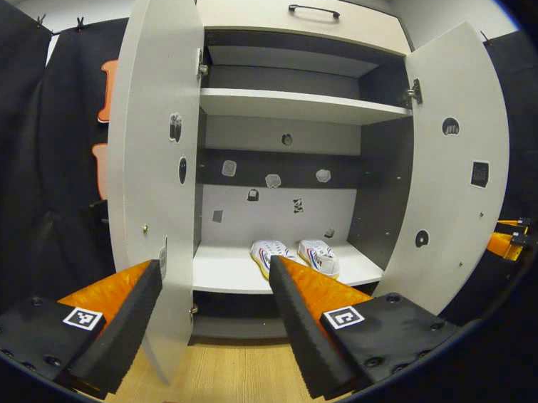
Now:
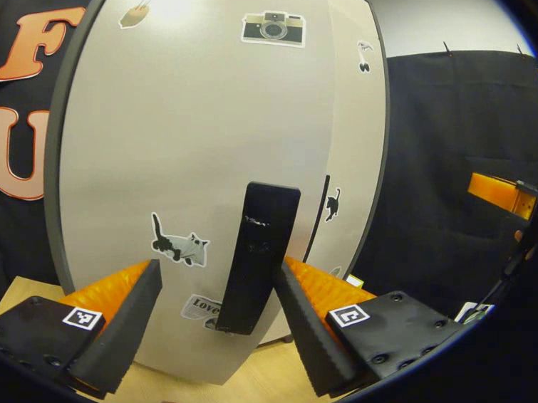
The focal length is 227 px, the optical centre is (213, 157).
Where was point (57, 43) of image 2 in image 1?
hidden
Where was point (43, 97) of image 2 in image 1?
hidden
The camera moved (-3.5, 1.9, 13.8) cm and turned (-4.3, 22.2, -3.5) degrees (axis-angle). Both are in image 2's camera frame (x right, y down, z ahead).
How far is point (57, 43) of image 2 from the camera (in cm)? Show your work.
In image 1: hidden, so can't triangulate
Estimated depth ≈ 48.6 cm
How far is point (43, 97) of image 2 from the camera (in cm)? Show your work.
In image 1: hidden, so can't triangulate
Estimated depth ≈ 48.7 cm
